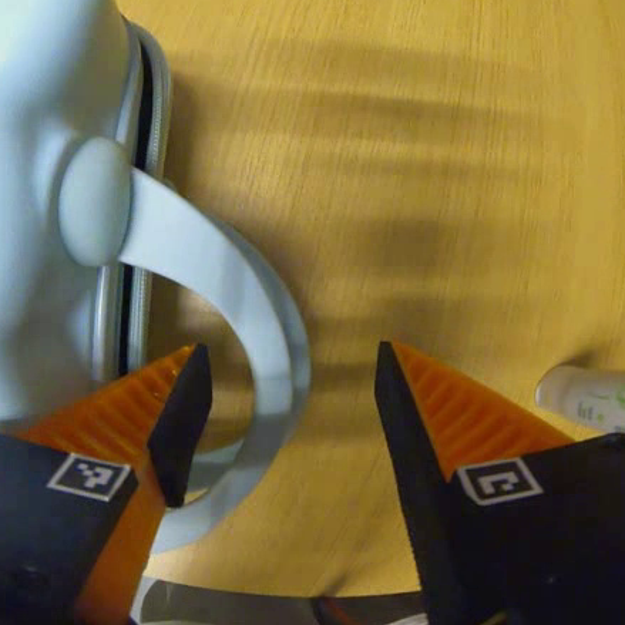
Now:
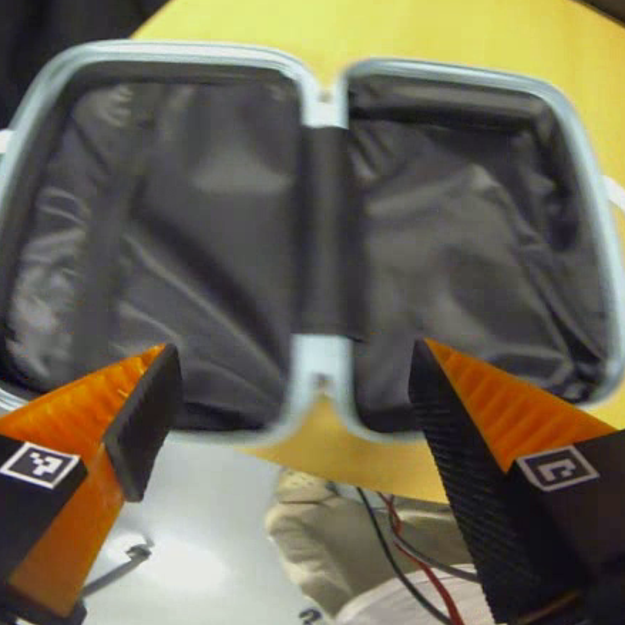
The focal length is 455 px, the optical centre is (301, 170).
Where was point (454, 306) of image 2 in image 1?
hidden
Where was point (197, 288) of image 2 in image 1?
out of view
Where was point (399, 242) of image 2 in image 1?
hidden
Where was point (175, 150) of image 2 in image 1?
out of view
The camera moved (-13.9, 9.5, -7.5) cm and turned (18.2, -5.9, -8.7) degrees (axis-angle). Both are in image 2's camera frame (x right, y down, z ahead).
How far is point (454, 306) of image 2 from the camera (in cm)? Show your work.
Same point in image 1: hidden, so can't triangulate
Depth by eye ~ 32.3 cm
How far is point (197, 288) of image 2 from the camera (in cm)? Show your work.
Same point in image 1: out of view, so can't triangulate
Depth by eye ~ 27.4 cm
